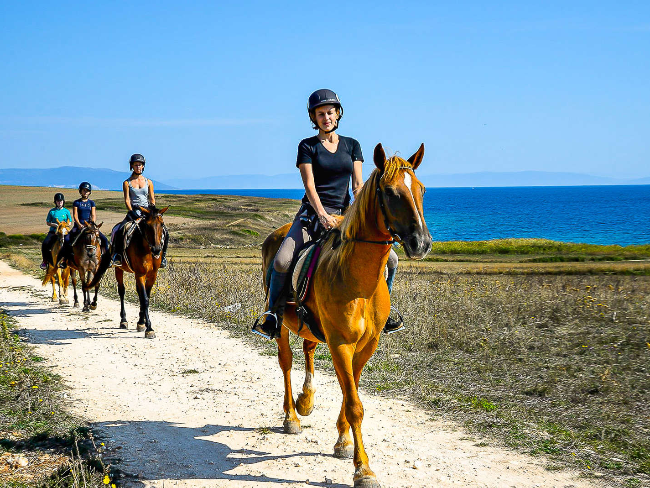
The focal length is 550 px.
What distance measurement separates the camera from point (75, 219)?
1551 centimetres

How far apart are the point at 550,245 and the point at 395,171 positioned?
46.5 metres

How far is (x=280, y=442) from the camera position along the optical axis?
19.2 feet

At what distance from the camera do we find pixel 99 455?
16.5ft

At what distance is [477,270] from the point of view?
26200 mm

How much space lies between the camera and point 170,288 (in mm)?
16479

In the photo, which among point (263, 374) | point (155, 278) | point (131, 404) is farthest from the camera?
point (155, 278)

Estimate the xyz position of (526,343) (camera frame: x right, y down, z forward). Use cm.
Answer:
(334, 164, 897)

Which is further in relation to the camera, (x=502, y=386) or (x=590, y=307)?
(x=590, y=307)

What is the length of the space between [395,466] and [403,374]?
122 inches

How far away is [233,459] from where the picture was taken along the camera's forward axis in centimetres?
541

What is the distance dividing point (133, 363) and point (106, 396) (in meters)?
1.85

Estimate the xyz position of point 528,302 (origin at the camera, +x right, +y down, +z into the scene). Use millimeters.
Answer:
(4314, 1235, 11459)

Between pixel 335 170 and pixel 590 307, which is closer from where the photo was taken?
pixel 335 170

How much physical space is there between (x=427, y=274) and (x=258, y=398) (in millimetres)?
16189

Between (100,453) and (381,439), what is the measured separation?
2772 mm

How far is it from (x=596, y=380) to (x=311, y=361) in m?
3.82

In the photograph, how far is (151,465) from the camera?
519 cm

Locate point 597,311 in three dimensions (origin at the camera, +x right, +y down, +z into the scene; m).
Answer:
(5.24, 1.29, 10.39)

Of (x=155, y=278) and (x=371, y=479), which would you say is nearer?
(x=371, y=479)

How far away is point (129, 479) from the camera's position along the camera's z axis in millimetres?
4849

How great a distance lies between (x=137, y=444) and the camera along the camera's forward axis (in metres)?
5.64

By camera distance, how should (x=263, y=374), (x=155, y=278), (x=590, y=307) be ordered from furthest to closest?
(x=155, y=278) > (x=590, y=307) > (x=263, y=374)
